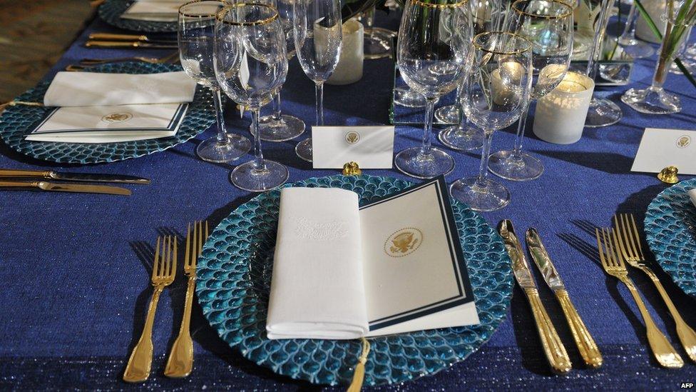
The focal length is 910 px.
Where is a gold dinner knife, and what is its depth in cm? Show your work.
Position in the image: (535, 302)
Edge pixels: (501, 220), (563, 373)
Size in the image = sqrt((563 - 501)^2 + (373 - 220)^2) = 165 px
Real size: about 17.0 cm
Depth = focal length * real size / size in the image = 910 * 17.0 / 165 = 93.8 cm
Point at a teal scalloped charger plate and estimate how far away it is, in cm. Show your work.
Position in the image: (335, 360)
Edge pixels: (196, 285), (506, 310)
Size in the image = sqrt((506 - 196)^2 + (310 - 285)^2) = 311 px
Real size: about 31.5 cm
Depth = focal length * real size / size in the image = 910 * 31.5 / 311 = 92.2 cm
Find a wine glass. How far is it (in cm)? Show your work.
Position in the image: (494, 107)
Edge pixels: (477, 210), (507, 33)
Size in the image = sqrt((507 - 477)^2 + (210 - 33)^2) = 180 px
Real size: about 20.6 cm
Depth = focal length * real size / size in the image = 910 * 20.6 / 180 = 104.1 cm
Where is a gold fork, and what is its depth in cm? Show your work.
Position in the image: (184, 338)
Edge pixels: (178, 376), (198, 222)
Size in the image = sqrt((198 - 178)^2 + (376 - 222)^2) = 155 px
Real size: about 15.5 cm
Depth = focal length * real size / size in the image = 910 * 15.5 / 155 = 91.0 cm
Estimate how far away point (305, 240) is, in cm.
98.0
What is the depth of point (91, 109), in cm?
129.1
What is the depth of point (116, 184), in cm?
116.8
